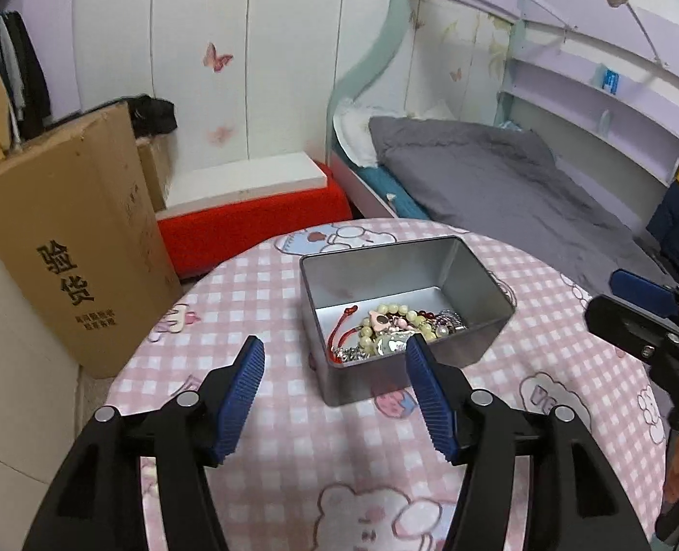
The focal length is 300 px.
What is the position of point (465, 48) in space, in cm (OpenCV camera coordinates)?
(69.3, -121.8, 117.1)

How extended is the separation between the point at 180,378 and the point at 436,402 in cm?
20.2

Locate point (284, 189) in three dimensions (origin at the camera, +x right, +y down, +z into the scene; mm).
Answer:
(-208, -325, 1095)

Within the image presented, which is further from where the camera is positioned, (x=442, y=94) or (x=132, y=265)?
(x=442, y=94)

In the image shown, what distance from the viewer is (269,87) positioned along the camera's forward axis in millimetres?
1064

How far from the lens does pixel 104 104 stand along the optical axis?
0.750 metres

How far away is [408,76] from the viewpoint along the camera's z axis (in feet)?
4.019

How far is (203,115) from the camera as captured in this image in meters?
1.032

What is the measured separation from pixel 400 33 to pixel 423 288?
4.428 feet

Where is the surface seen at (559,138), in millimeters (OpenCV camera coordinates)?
(1261, -764, 1240)

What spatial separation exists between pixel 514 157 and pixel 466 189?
0.533m

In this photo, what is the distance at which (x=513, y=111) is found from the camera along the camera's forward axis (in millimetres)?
1492

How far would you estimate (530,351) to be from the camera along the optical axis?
0.241m

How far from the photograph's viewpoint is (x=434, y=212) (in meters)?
0.869

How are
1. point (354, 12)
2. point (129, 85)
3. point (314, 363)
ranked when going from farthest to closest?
point (354, 12), point (129, 85), point (314, 363)

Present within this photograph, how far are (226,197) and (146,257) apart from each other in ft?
1.376

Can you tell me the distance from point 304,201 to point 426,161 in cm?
47.9

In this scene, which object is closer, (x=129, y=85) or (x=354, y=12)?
(x=129, y=85)

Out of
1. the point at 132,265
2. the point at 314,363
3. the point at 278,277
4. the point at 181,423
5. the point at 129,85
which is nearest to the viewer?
the point at 181,423

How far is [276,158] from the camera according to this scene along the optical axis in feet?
4.134

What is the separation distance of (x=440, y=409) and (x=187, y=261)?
3.813 ft

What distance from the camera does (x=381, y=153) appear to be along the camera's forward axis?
43.36 inches

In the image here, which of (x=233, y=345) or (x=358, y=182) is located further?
(x=358, y=182)
